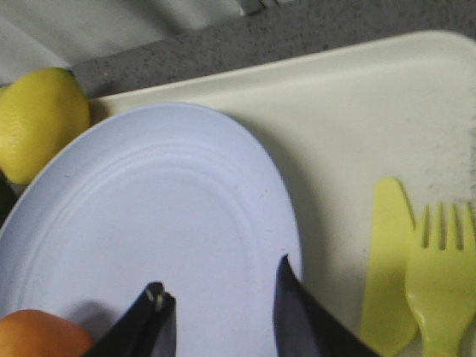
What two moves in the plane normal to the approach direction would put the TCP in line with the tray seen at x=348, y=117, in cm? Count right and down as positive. (6.5, -3.2)
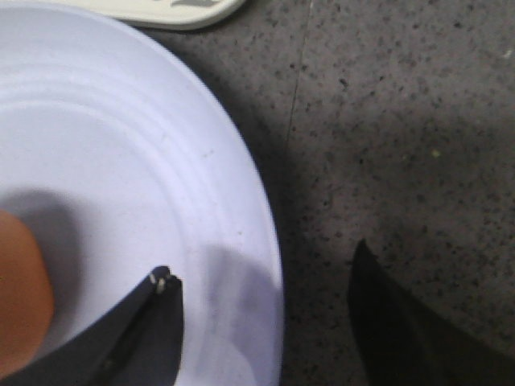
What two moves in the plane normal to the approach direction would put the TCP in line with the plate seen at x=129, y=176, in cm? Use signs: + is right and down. (-5.4, -1.7)
